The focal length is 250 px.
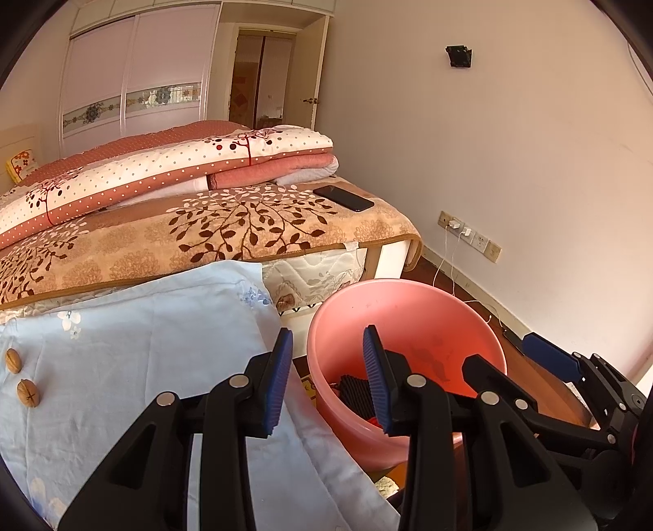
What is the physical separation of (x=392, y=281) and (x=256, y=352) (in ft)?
0.632

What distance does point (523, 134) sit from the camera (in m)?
0.761

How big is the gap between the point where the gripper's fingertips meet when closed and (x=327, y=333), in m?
0.163

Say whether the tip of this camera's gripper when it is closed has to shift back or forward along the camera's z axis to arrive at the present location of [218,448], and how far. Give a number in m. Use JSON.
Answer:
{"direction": "back", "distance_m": 0.082}

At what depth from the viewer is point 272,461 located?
15.4 centimetres

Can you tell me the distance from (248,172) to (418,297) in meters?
0.520

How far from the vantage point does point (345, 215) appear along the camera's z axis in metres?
0.549

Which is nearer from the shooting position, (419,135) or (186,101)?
(419,135)

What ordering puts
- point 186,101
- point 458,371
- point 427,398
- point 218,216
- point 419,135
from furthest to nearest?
point 186,101 > point 419,135 > point 218,216 > point 458,371 > point 427,398

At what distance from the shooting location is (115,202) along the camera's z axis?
0.451 m

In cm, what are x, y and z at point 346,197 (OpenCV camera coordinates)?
(4.9, -18.5, 62.5)

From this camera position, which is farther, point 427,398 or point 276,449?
point 276,449

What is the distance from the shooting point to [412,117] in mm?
1314

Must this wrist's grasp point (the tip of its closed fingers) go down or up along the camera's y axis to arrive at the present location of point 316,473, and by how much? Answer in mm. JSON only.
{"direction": "down", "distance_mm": 120}

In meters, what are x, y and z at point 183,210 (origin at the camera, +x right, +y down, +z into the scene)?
(-0.311, -0.128, 0.470)

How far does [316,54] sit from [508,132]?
7.120ft

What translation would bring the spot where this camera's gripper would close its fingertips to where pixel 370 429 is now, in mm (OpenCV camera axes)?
(32, 84, 28)

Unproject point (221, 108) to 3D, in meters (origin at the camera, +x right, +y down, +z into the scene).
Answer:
(-1.229, -1.871, 2.298)

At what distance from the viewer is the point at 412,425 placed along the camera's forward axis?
64mm

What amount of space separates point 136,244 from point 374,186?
172.3 cm

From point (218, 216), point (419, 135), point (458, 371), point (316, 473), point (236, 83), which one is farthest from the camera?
point (236, 83)

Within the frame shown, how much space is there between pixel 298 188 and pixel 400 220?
287 mm

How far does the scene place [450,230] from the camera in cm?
129.1

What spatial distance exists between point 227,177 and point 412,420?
2.155ft

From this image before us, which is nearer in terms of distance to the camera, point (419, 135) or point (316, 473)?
point (316, 473)

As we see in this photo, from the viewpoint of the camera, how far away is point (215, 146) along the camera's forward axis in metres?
0.519

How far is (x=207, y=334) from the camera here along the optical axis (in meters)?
0.256
